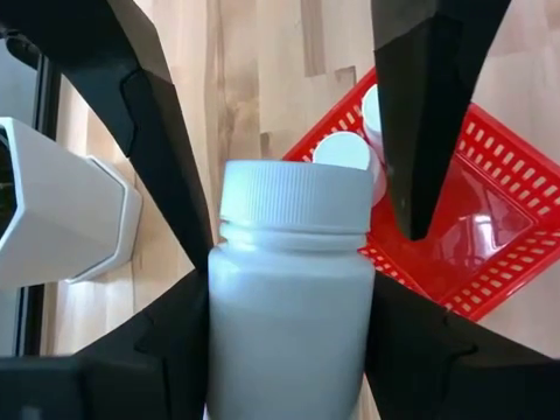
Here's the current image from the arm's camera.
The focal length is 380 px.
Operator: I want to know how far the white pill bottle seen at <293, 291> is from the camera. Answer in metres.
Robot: Approximately 0.078 m.
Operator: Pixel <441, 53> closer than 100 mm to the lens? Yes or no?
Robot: Yes.
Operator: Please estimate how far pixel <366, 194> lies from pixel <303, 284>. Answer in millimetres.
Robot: Approximately 25 mm.
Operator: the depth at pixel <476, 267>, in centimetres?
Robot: Approximately 27.3 cm.
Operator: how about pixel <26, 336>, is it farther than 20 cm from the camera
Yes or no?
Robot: Yes.
